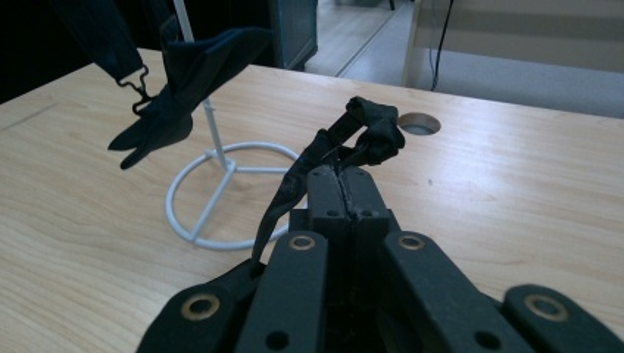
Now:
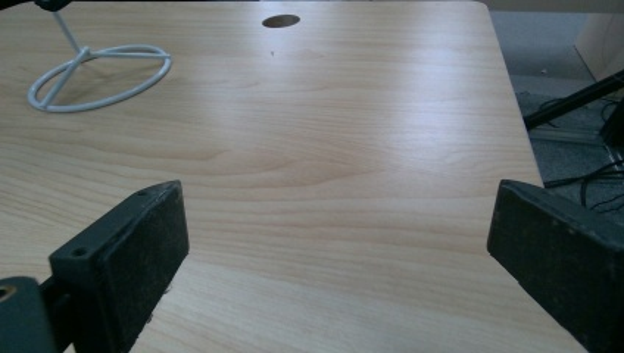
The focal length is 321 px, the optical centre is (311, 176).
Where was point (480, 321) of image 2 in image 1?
out of view
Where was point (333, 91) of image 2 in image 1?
[534, 271]
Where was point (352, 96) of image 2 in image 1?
[563, 284]
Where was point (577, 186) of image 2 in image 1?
out of view
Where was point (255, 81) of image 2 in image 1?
[427, 232]
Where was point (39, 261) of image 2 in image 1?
out of view
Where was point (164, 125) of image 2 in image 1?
hidden
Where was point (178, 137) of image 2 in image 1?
hidden
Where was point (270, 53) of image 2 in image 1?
[427, 182]
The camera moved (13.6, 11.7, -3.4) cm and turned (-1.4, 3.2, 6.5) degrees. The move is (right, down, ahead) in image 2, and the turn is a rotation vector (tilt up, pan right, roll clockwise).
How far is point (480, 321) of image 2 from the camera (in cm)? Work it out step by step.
Match in image 1: out of view, so can't triangulate
Estimated depth ≈ 13.4 cm
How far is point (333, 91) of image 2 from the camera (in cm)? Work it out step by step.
Match in image 1: (534, 271)
Lens distortion: small
With the camera's turn undone = (534, 271) rotated by (1.4, -3.2, -6.5) degrees = (516, 236)
Shift in x = 516 − 333 = 183 px
Pixels from centre = 516 − 311 = 205 px
Depth = (focal length × move right − pixels from centre × move ahead) ÷ shift = (321 × 13.6 − 205 × (-3.4)) ÷ 183 = (4365.6 − (-697)) ÷ 183 = 5062.6 ÷ 183 = 27.7 cm
